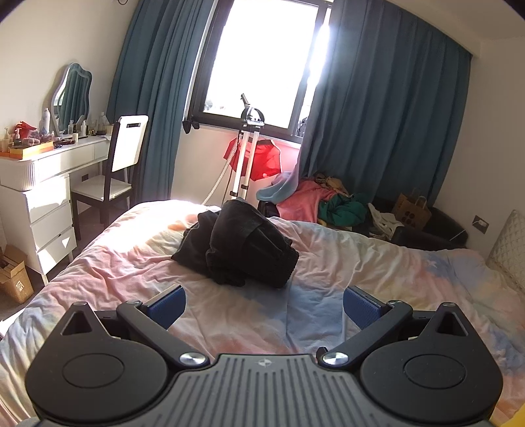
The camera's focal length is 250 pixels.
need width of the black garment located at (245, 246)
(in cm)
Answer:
29.9 cm
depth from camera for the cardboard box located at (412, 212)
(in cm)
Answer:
176.3 cm
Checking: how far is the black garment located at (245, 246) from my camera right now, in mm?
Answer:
626 mm
